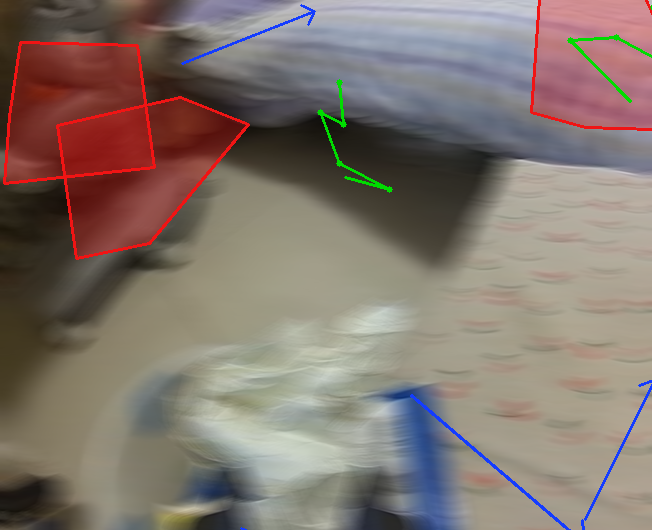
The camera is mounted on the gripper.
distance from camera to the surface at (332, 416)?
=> 103 millimeters.
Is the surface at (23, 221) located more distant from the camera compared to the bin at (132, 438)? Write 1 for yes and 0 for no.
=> 1
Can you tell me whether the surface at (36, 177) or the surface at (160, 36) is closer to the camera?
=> The surface at (36, 177).
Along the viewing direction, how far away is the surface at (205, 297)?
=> 865 millimeters.
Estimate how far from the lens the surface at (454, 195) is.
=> 896 millimeters.
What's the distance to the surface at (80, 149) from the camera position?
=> 1461 millimeters.
